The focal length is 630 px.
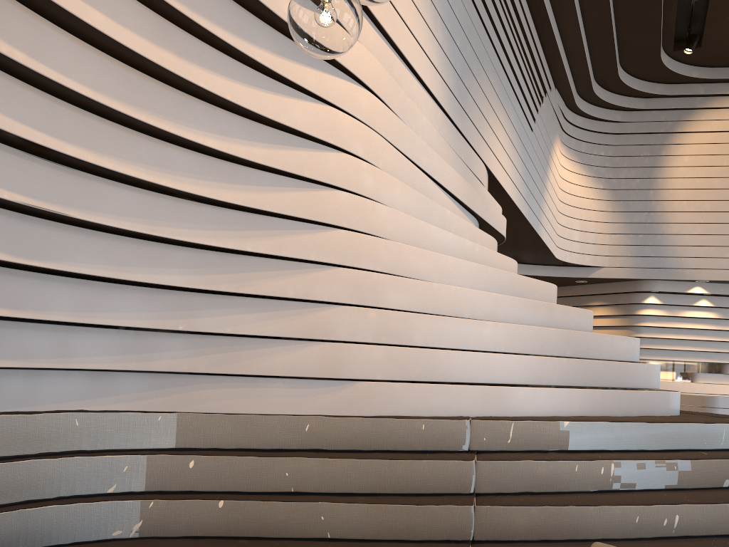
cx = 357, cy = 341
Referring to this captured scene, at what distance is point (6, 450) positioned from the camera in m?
2.36

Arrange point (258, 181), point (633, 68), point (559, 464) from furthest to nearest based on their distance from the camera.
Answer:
point (633, 68)
point (559, 464)
point (258, 181)

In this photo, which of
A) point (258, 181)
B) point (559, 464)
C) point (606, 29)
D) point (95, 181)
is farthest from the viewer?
point (606, 29)

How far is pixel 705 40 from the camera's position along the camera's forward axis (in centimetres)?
889

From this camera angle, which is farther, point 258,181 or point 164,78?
point 258,181

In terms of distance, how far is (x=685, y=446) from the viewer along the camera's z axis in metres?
3.72

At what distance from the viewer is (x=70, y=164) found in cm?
221

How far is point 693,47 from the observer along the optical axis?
28.7 feet

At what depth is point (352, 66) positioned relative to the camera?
295cm

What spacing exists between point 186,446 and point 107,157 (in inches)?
50.0

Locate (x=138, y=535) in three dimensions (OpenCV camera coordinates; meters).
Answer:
(-0.92, 0.82, 2.64)

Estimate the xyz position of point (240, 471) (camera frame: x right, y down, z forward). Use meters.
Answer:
(-0.52, 0.57, 2.78)

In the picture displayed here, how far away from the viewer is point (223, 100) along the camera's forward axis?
2.47 metres

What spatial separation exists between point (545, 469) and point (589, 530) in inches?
13.4

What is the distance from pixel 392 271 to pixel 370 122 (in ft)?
2.44

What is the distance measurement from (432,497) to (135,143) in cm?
198

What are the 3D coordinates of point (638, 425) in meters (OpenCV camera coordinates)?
(1.61, 0.48, 3.58)

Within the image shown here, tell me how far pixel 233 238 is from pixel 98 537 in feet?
4.45

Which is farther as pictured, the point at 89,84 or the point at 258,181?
the point at 258,181

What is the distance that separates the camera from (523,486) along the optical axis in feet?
10.1

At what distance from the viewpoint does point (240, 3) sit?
243cm

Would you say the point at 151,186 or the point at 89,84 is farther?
the point at 151,186

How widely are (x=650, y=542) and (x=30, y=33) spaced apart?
3.24 meters
